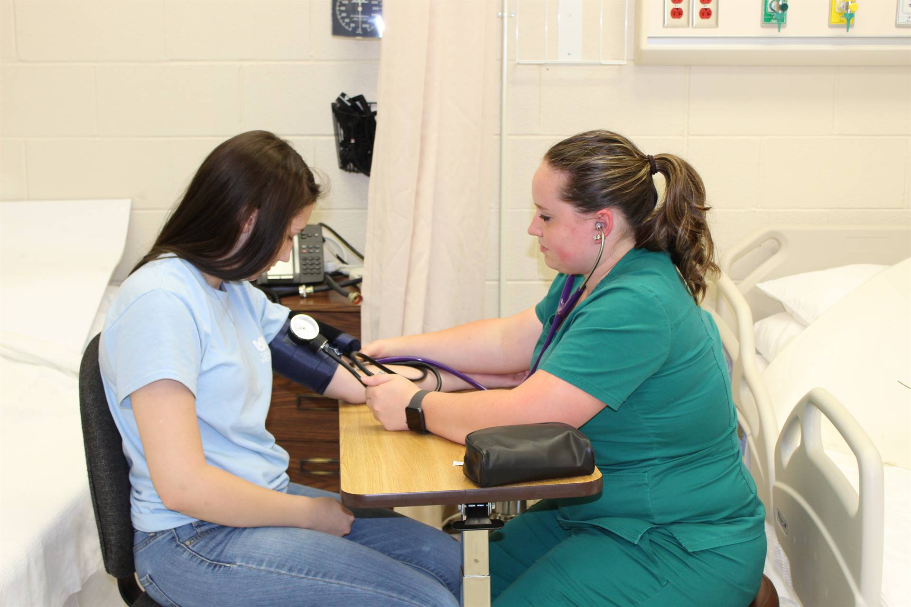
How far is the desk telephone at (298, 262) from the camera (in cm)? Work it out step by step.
Edge pixels: (255, 280), (323, 280)
Physical span parallel to the image plane ≈ 20.5 cm
Span in pixels = 323 − 255 = 68 px
Focal length ≈ 790 px
Depth = focal length × physical span ÷ span in pixels = 790 × 20.5 ÷ 68 = 238.2 cm
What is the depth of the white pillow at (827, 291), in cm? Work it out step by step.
Edge pixels: (766, 294), (888, 266)
Physical span parallel to the image plane ≈ 36.3 cm
Span in pixels = √((888 − 766)² + (294 − 266)²) = 125 px
Depth = focal length × physical span ÷ span in pixels = 790 × 36.3 ÷ 125 = 229.4 cm
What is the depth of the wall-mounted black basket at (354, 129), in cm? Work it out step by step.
Edge pixels: (356, 95), (350, 172)
Physical span parallel to the image plane ≈ 24.5 cm
Span in pixels = √((356 − 350)² + (172 − 95)²) = 77 px
Depth = focal length × physical span ÷ span in pixels = 790 × 24.5 ÷ 77 = 251.4 cm
